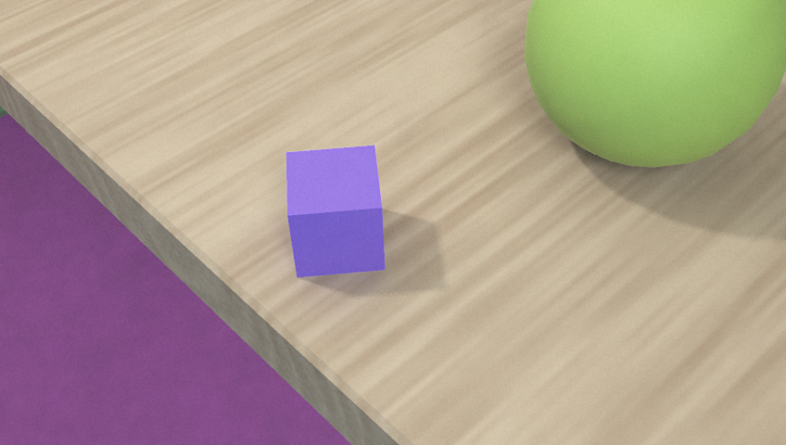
I need the actual distance from the cube @ (x=335, y=210) to the surface at (x=35, y=413), not the on-screen one. Use centimeters. No need to be exact. Reply in plain English.

Around 111 centimetres, point to point.

In three-dimensional space, how far apart are the surface at (x=530, y=34) and the surface at (x=544, y=336)? Use centimeters. No need to be exact. Reply in plain English.

Approximately 9 centimetres.

Please estimate how far the surface at (x=453, y=409) lies from the surface at (x=597, y=163). Use centimeters. No need to be exact. Reply in plain English.

That's roughly 11 centimetres.

Estimate how far from the lens the cube @ (x=335, y=210) is. Use centimeters. No need to be exact. Reply in plain English.

Maybe 26 centimetres.

